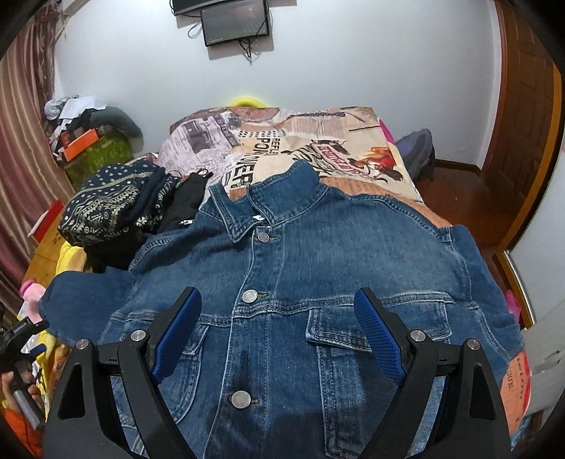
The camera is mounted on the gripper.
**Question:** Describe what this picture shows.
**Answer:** A blue denim garment is spread out in a bedroom in front of two black gripper fingers, with clothes piled on the left and a doorway on the right.

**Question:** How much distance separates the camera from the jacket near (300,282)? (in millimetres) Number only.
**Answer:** 213

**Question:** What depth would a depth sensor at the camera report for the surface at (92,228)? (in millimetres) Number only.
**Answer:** 272

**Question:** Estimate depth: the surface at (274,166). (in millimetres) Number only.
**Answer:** 391

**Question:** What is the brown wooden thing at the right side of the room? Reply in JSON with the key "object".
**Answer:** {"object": "door"}

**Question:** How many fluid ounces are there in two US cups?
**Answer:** 16 fluid ounces

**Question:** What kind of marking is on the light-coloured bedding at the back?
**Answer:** Printed lettering and pictures

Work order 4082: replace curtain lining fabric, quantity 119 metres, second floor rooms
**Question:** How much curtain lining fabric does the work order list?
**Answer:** 119 metres

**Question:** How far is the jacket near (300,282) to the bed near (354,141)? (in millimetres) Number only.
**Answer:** 548

